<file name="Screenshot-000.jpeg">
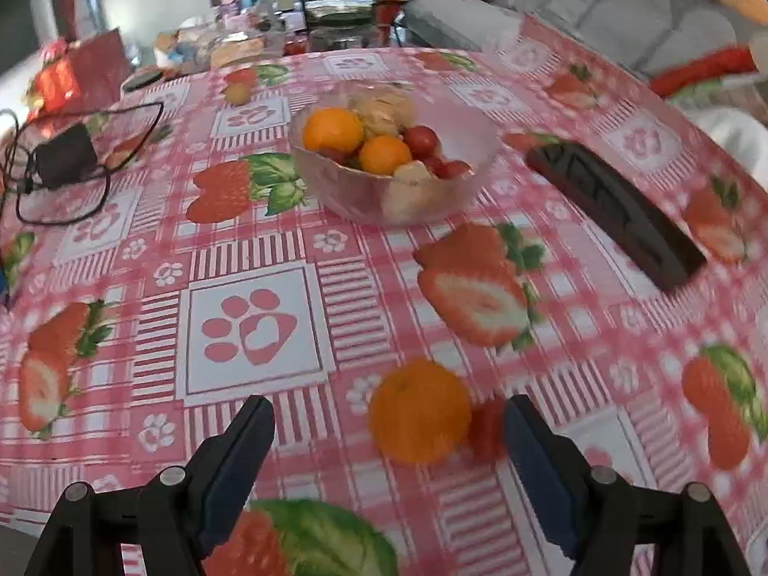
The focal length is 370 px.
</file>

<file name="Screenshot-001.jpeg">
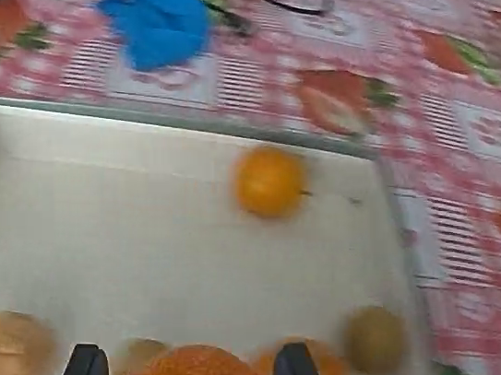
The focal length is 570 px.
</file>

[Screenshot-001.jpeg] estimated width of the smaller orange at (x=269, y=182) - 4 centimeters
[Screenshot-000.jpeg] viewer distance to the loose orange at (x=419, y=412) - 12 centimeters
